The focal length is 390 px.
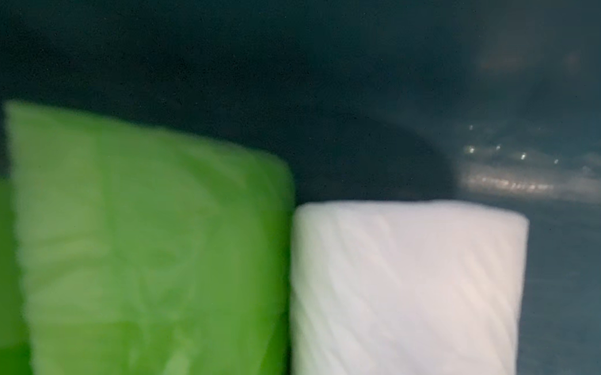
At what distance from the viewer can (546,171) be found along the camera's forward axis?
0.088 metres

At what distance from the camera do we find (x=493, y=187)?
90mm

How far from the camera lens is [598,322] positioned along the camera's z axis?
0.085m

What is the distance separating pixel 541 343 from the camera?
0.088m

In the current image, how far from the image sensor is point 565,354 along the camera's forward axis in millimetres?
86

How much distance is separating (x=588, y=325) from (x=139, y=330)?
0.104 metres

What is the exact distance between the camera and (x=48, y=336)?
0.062 meters

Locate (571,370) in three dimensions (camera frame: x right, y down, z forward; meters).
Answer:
(0.073, 0.046, 0.086)

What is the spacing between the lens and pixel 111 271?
0.201 ft

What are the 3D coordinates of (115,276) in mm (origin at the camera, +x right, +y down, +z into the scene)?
(-25, 13, 61)

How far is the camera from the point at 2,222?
0.229 feet

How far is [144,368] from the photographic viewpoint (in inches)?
2.42

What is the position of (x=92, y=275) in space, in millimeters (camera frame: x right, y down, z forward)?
(-28, 12, 61)
